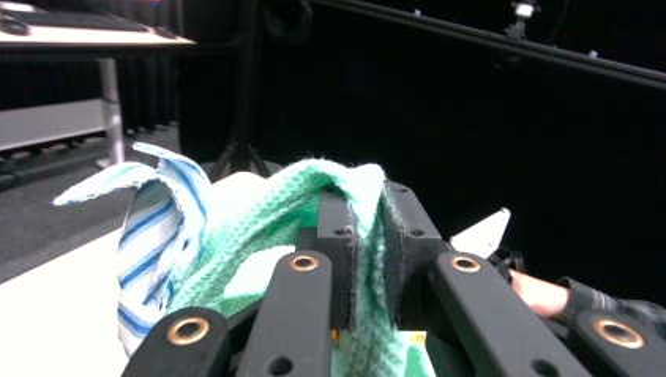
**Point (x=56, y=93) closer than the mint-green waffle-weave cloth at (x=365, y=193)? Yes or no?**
no

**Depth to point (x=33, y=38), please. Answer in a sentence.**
Its depth is about 0.96 meters.

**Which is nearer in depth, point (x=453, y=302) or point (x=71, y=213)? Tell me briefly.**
Point (x=453, y=302).

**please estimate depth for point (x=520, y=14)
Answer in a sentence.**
Point (x=520, y=14) sits about 1.09 meters away.

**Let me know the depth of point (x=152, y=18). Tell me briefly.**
Close to 1.97 meters.

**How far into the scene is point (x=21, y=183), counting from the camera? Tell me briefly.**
Somewhere near 1.65 meters.

